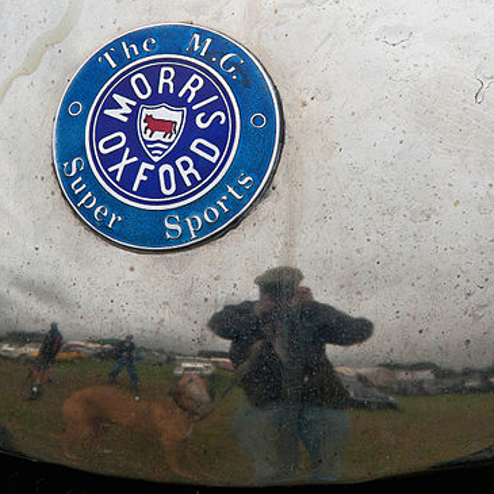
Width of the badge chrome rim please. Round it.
The badge chrome rim: about 0.06 m.
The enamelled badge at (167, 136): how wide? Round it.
0.05 m, roughly.
